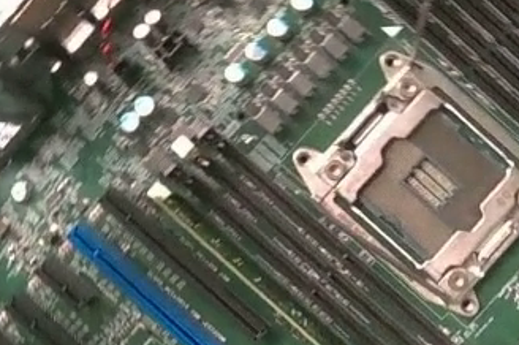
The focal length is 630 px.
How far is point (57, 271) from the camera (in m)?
0.26
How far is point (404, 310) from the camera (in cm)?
26.3
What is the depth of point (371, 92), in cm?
26.8
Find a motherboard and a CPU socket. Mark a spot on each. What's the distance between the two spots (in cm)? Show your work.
Motherboard: at (340, 152), depth ≈ 26.4 cm
CPU socket: at (426, 176), depth ≈ 26.6 cm
Difference across the image ≈ 3.8 cm
Depth difference = 26.6 - 26.4 = 0.2 cm
Straight-line distance = √(difference across the image² + depth difference²) = √(3.8² + 0.2²) = 3.8 cm
